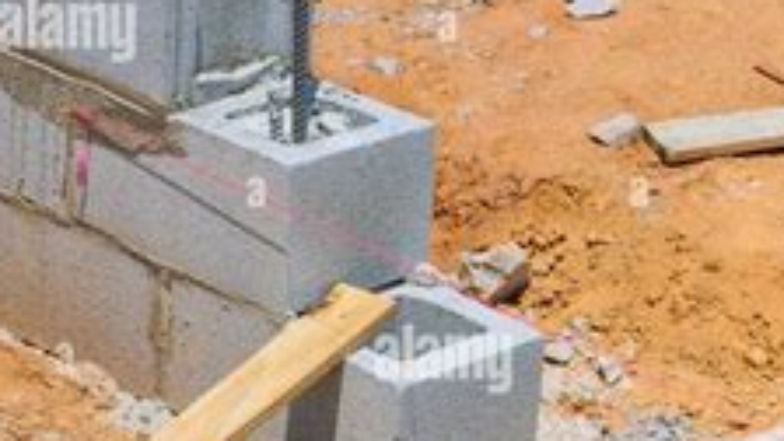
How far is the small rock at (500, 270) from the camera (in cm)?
693.8
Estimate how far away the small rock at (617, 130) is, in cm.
763.3
